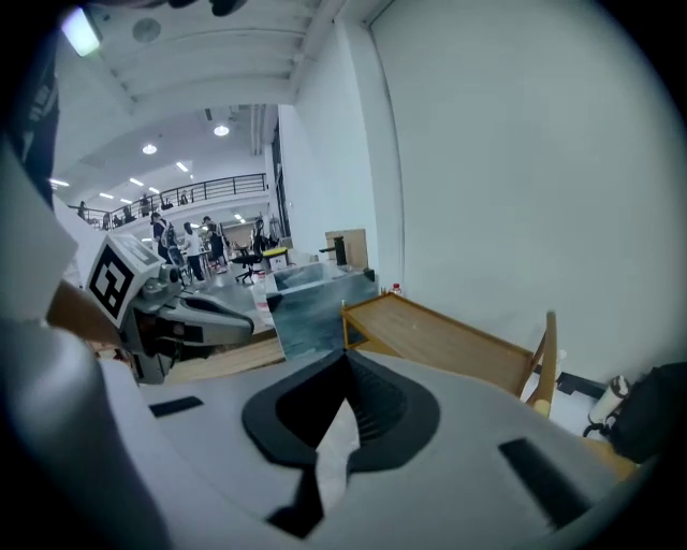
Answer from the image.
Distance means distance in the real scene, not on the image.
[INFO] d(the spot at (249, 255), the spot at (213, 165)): 5.64 m.
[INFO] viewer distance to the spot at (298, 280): 1.05 m.
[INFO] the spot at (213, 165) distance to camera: 4.78 m.
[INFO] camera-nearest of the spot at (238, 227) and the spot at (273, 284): The spot at (273, 284).
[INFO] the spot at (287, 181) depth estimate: 2.42 m.
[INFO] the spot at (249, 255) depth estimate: 2.96 m.
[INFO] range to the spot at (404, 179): 0.72 m.
